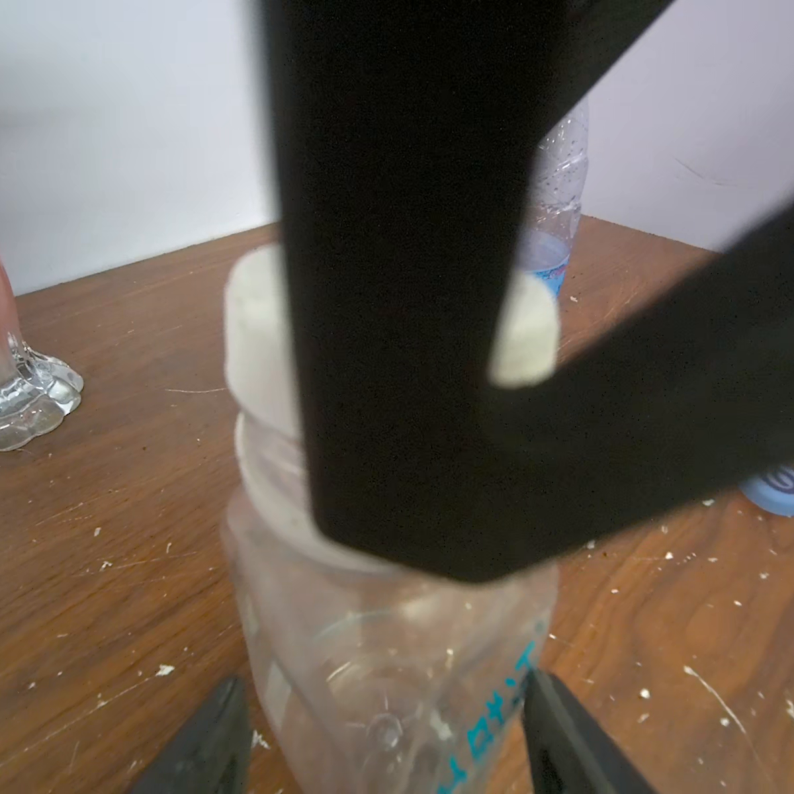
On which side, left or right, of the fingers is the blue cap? Right.
